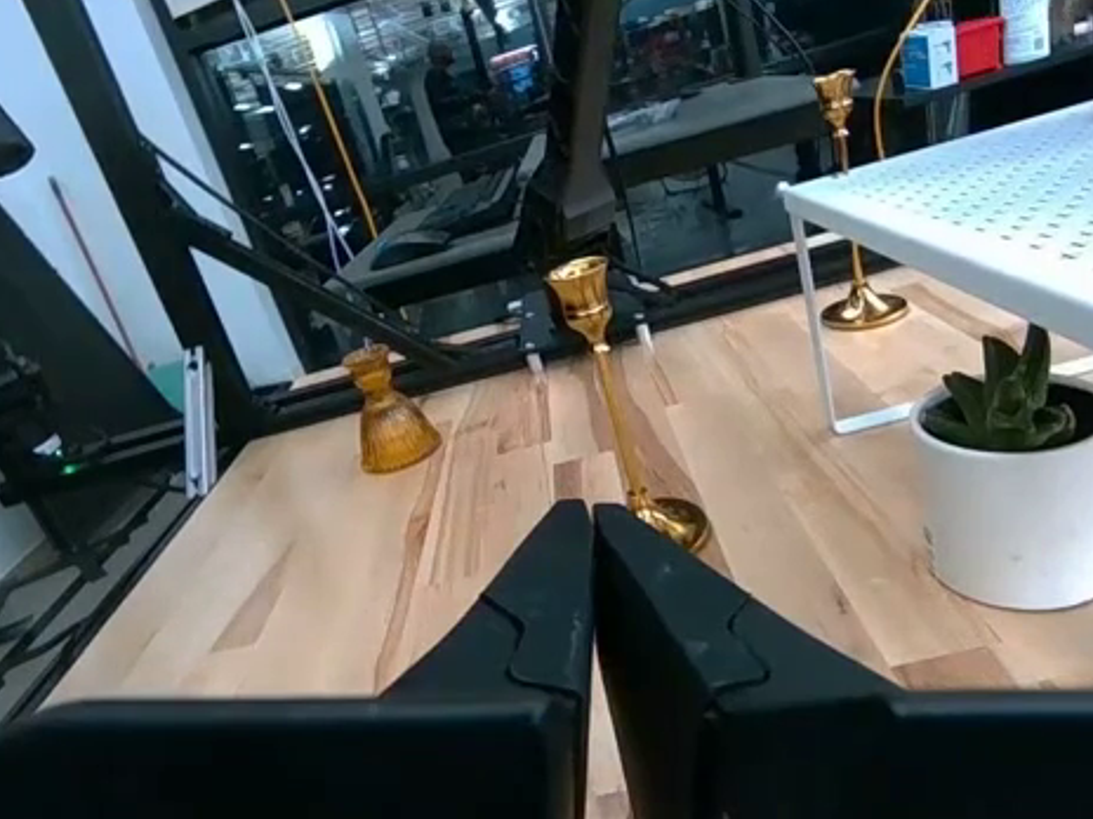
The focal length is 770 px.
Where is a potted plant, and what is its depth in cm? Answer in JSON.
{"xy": [1018, 429], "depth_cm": 29.2}
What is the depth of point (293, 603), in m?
0.48
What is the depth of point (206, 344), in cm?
77.1
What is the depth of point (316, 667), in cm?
41.5
